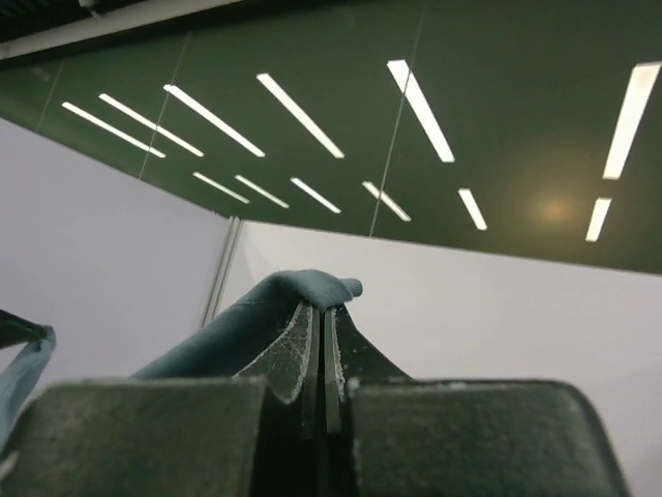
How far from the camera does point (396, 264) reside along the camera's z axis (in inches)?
35.22

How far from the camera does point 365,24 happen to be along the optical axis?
2.080 metres

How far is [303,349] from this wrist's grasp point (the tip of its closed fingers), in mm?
55

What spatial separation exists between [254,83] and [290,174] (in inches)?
24.92

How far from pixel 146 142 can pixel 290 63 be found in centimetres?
110.9

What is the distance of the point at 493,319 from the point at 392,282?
0.222 metres

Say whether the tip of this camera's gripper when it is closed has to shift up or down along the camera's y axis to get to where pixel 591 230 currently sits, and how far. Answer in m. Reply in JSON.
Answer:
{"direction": "up", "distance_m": 0.093}

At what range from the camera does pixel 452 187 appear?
1.752m

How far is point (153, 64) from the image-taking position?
2.740 m

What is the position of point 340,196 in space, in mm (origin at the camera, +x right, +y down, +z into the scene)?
(59, -269, 2049)

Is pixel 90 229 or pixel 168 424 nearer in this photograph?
pixel 168 424

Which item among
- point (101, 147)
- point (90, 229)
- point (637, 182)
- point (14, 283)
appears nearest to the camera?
point (14, 283)

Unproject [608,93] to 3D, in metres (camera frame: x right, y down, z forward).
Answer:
(1.065, -0.593, 1.523)

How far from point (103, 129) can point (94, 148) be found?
0.147 meters

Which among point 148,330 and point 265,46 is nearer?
point 148,330

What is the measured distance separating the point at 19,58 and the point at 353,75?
9.318 ft

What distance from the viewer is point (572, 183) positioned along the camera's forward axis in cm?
154.6

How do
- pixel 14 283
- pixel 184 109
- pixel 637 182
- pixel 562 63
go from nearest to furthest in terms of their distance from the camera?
1. pixel 14 283
2. pixel 637 182
3. pixel 562 63
4. pixel 184 109

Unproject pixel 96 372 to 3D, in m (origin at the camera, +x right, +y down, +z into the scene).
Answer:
(-0.539, 0.285, 0.929)

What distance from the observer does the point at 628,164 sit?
147.2 cm

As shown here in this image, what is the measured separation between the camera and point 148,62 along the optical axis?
276.6 cm

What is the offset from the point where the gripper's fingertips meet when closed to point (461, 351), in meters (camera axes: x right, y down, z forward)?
(0.264, 0.180, 0.647)

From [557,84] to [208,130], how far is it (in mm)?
1861

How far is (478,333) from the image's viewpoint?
0.786m

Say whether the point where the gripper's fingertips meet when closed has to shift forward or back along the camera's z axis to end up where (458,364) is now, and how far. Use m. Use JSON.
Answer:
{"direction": "forward", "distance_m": 0.644}

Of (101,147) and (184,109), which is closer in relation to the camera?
(184,109)

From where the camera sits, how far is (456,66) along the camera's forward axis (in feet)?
5.918
